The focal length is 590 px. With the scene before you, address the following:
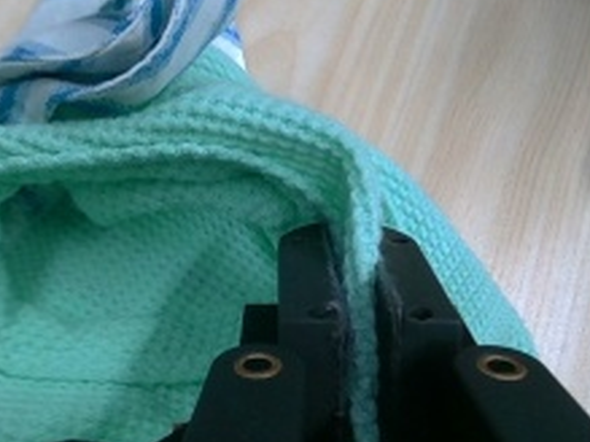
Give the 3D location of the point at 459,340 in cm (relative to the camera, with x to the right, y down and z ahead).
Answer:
(2.1, 1.6, 7.5)

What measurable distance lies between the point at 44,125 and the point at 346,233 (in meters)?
0.053

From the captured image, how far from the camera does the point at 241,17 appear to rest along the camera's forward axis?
0.170 m

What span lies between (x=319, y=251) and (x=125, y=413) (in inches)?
1.67

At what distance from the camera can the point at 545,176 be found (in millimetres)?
166

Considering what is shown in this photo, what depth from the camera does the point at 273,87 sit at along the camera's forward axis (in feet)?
0.529

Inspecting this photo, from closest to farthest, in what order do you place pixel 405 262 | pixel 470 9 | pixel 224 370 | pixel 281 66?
pixel 224 370 → pixel 405 262 → pixel 281 66 → pixel 470 9

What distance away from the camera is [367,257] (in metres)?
0.092

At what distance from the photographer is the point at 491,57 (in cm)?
18.3

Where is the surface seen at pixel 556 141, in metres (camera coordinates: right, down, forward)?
(0.077, -0.023, 0.173)

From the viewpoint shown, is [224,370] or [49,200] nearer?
[224,370]

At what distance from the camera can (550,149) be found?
0.172 meters

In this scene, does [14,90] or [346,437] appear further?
[14,90]

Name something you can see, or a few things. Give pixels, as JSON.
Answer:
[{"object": "blue-striped white cloth", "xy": [111, 22]}]

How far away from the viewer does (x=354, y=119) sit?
0.162m

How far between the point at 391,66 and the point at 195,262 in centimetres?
9.6

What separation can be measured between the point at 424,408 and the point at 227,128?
2.14 inches

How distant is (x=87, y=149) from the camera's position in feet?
0.316
